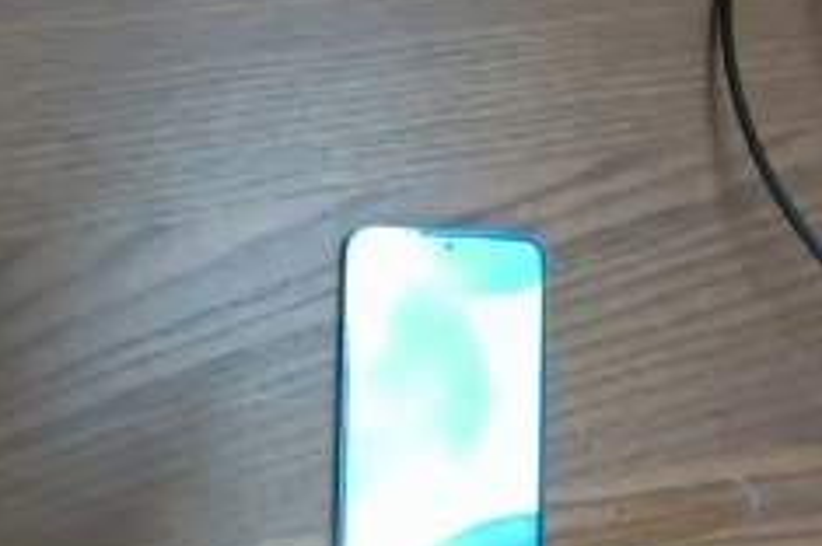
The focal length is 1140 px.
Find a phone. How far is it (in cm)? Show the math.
Location: (442, 432)
Opposite edges: (342, 449), (544, 454)
Apparent span = √((544 - 342)² + (454 - 449)²) = 202 px
Actual span ≈ 7.5 cm
Depth = focal length · actual span / apparent span = 1140 · 7.5 / 202 = 42.3 cm
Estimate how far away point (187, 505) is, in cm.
40.5
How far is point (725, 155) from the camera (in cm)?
44.5
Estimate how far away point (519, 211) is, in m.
0.43
